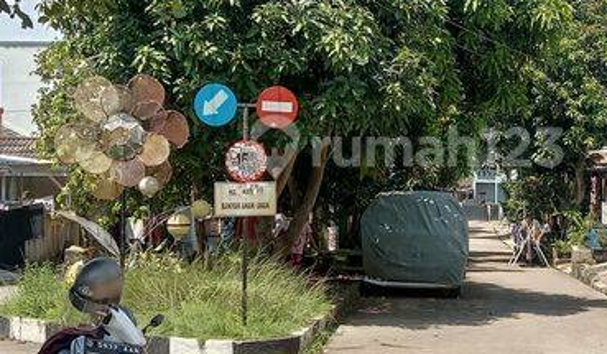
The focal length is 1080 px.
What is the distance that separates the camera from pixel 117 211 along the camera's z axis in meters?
17.2

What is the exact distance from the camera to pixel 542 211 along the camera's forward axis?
30746 millimetres

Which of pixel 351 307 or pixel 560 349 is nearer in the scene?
pixel 560 349

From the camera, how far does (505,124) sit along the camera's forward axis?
30.3 metres

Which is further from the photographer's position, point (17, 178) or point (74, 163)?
point (17, 178)

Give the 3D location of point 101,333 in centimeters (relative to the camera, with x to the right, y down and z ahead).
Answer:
(-109, 84, 600)

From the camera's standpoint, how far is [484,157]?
31.4 m

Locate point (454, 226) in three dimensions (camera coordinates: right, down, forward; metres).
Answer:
(2.69, 0.88, 19.08)

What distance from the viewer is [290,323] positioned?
1260 centimetres

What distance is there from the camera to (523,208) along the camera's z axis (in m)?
31.2

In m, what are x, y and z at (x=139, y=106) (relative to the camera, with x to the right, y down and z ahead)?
(-1.92, -0.83, 12.92)

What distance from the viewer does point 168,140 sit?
13348 millimetres

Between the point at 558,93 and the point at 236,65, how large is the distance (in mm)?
17099

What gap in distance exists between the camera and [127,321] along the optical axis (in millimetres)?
6097

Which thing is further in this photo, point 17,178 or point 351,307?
point 17,178

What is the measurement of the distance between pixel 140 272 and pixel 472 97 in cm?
706

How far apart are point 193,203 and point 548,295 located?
7878mm

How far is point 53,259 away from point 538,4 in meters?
13.6

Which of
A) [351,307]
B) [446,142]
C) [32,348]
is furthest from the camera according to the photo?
[446,142]

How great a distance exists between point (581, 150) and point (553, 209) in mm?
2298

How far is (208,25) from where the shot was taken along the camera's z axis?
1371cm

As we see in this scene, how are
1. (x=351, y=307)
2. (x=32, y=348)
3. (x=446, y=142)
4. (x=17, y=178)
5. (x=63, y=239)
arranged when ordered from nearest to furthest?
1. (x=32, y=348)
2. (x=351, y=307)
3. (x=446, y=142)
4. (x=63, y=239)
5. (x=17, y=178)

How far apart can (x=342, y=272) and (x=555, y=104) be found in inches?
403
